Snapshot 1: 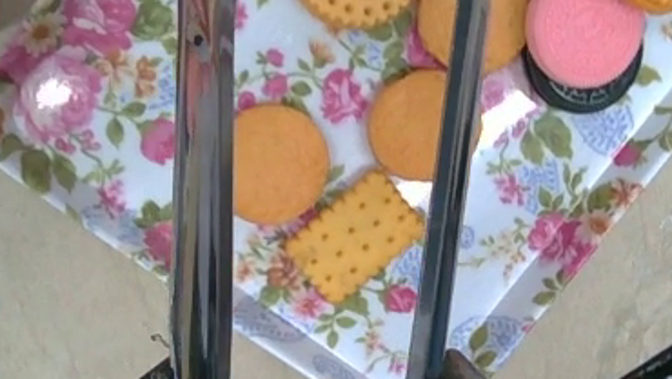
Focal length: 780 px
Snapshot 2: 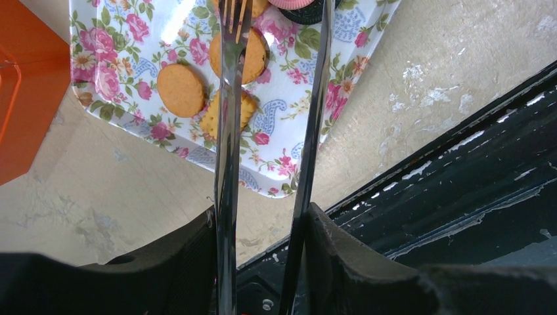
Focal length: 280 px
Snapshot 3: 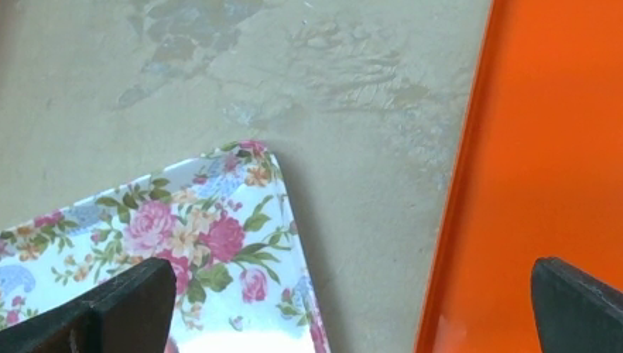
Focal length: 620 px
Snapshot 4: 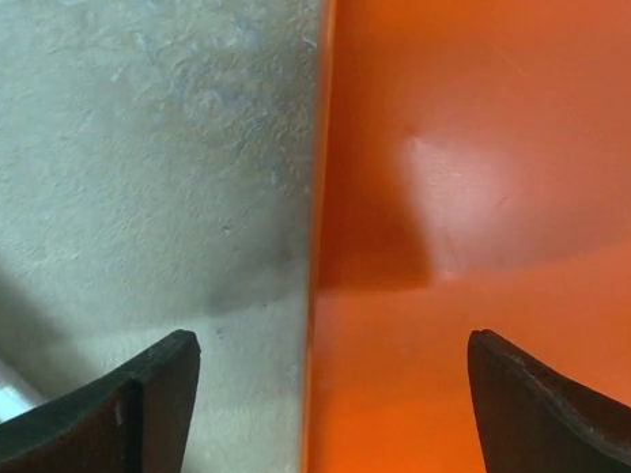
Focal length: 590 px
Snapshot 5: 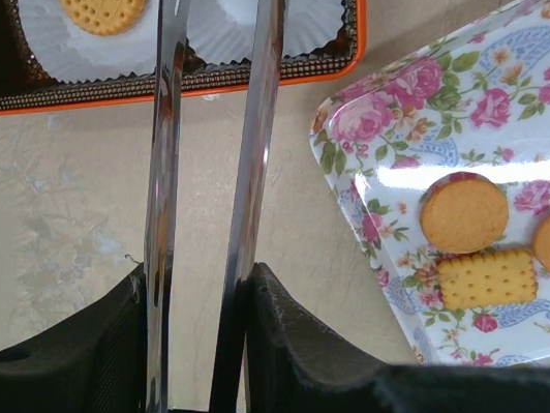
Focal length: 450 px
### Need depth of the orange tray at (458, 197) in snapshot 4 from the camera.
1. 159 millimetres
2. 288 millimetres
1

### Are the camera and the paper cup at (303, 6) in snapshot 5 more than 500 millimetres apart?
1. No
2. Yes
1

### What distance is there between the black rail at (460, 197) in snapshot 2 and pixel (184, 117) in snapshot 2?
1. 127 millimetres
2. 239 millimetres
2

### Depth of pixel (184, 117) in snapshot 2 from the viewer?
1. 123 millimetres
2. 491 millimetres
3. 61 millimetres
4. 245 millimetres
4

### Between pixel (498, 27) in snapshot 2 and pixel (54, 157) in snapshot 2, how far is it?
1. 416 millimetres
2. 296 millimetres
1

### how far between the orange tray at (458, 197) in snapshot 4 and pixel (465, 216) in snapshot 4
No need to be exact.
6 millimetres

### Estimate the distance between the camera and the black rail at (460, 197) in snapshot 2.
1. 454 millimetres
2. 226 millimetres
2

